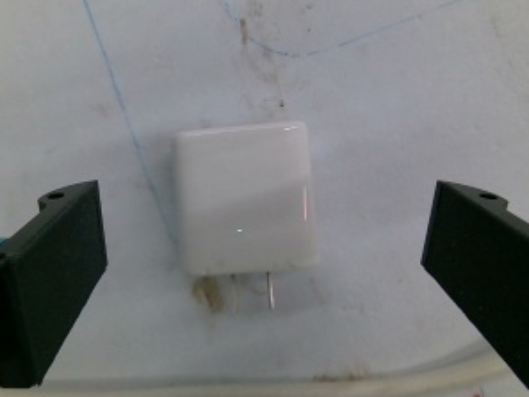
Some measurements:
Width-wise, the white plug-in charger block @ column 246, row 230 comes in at 4.5 cm.
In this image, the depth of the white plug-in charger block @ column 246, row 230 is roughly 12.7 cm.
